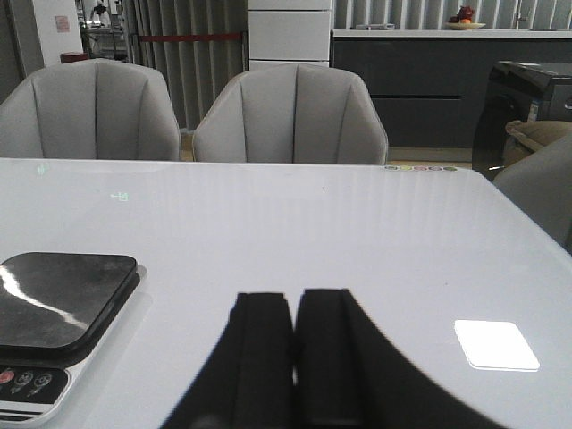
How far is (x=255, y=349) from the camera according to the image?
0.090m

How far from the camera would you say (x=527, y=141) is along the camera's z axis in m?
1.465

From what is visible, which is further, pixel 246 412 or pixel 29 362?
pixel 29 362

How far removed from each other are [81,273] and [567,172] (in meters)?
0.711

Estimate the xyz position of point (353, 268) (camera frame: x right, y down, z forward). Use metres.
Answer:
(0.081, 0.075, 0.509)

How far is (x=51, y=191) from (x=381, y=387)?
2.558ft

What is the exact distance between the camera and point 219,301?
44.9 centimetres

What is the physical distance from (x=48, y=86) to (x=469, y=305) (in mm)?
1126

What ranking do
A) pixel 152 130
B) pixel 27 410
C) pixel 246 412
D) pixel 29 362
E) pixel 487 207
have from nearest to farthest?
pixel 246 412, pixel 27 410, pixel 29 362, pixel 487 207, pixel 152 130

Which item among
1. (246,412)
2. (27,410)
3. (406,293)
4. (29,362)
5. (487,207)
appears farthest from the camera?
(487,207)

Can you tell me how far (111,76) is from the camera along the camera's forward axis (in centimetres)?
115.7

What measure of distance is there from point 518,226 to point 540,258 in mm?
91

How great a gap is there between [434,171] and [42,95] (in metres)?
0.975

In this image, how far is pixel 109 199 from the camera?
2.315 feet

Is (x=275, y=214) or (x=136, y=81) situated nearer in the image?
(x=275, y=214)

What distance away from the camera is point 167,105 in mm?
1110

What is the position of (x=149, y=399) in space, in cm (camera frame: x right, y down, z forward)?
(-10.0, 14.7, 33.2)

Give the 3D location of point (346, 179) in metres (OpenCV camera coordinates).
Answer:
(0.113, -0.045, 0.791)

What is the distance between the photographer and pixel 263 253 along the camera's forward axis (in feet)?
1.777

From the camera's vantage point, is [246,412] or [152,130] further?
[152,130]

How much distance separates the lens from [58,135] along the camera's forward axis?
115.6cm

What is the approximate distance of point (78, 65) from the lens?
1.170m

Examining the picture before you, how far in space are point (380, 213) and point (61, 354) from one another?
1.504 feet
